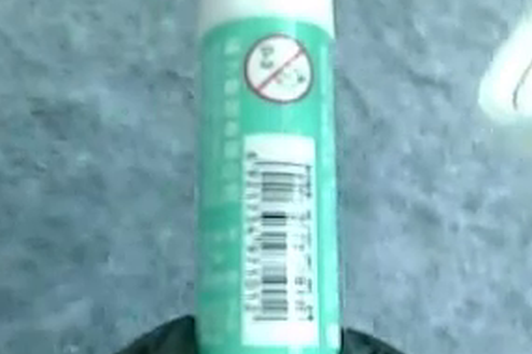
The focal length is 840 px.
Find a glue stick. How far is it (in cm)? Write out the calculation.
Pixel: (269, 319)
Edges: (200, 171), (333, 171)
Apparent size = 333 - 200 = 133 px
Actual size ≈ 2.0 cm
Depth = focal length × actual size / apparent size = 840 × 2.0 / 133 = 12.6 cm
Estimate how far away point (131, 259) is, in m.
0.18
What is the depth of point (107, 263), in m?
0.17
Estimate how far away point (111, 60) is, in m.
0.18
